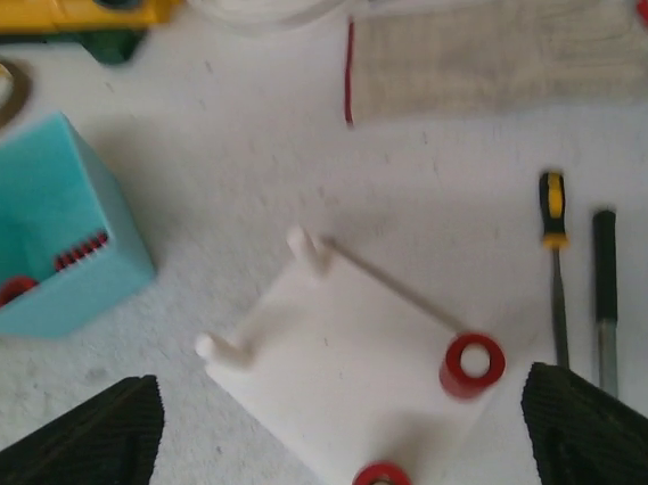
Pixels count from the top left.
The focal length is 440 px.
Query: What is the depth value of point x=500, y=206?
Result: 0.328 meters.
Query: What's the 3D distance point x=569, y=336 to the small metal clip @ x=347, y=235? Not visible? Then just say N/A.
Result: N/A
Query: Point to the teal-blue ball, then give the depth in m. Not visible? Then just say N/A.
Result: N/A
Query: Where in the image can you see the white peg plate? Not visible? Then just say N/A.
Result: x=345, y=356
